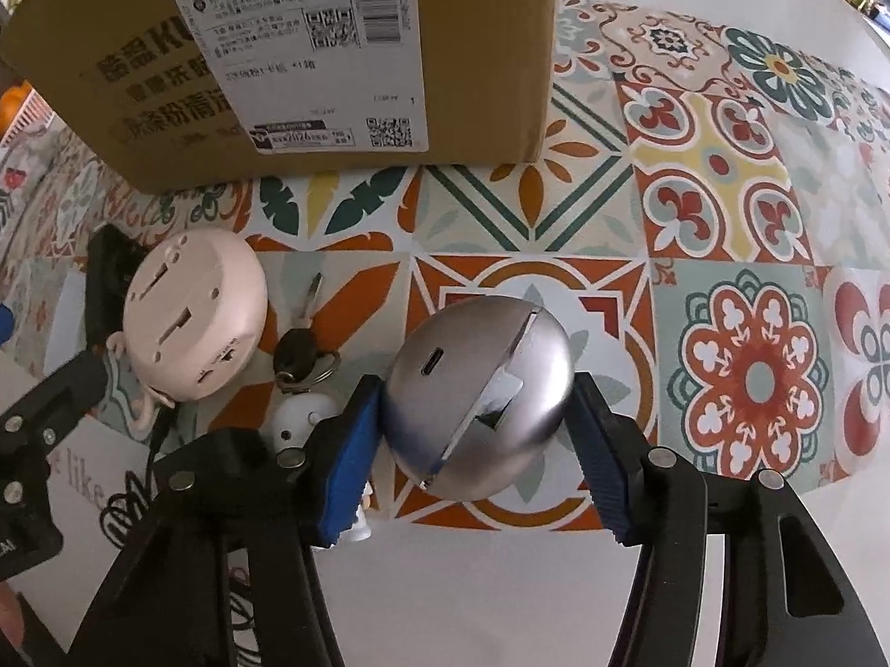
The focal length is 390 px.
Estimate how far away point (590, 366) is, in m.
0.129
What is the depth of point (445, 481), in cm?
9.5
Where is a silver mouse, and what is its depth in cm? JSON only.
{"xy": [478, 387], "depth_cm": 9.7}
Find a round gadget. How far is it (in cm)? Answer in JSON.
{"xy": [195, 306], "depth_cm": 11.2}
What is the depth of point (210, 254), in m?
0.121
